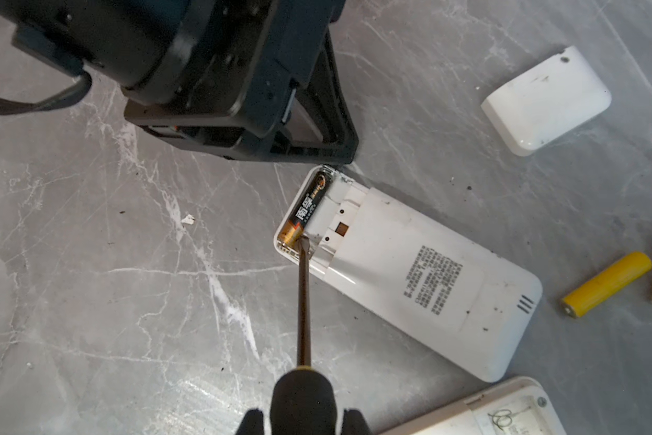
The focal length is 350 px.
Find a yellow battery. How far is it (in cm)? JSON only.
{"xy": [633, 265], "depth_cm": 16.8}
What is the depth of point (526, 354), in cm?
17.7
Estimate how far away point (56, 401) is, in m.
0.21
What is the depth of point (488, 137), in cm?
19.6
